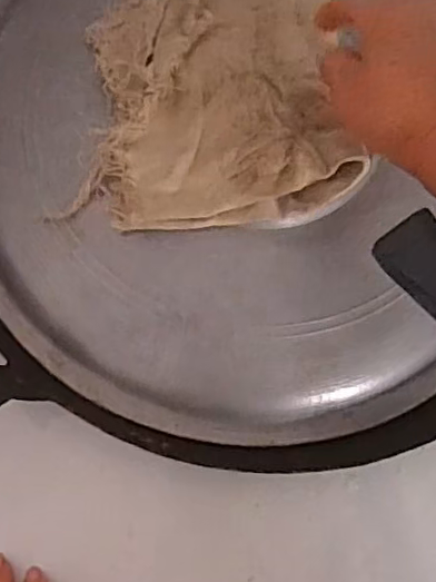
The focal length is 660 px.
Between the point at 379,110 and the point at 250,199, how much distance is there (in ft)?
0.346

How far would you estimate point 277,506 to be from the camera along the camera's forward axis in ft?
1.466

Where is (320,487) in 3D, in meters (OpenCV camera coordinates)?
(0.068, 0.130, 0.443)

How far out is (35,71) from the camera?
1.507 feet

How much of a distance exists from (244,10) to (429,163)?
19.9 centimetres

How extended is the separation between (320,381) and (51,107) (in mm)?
260

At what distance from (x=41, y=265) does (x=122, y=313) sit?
6.4cm

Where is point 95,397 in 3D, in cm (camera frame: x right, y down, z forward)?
(-7.9, 6.9, 42.1)

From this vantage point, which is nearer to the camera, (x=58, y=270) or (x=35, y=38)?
(x=58, y=270)

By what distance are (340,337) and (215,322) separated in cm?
8.2

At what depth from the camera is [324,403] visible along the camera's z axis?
1.407 feet

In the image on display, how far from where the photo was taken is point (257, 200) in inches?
16.63

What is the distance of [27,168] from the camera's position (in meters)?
0.440

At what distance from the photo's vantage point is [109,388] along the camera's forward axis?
0.421 m

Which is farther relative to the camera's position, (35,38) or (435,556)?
(35,38)

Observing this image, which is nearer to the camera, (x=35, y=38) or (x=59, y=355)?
(x=59, y=355)

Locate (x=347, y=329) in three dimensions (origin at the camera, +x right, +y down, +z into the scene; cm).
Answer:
(8.3, 2.5, 43.1)

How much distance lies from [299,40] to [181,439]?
0.926 feet

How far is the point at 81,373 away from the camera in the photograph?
1.386ft

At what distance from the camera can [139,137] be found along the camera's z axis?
0.422 m

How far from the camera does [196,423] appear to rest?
1.386 feet
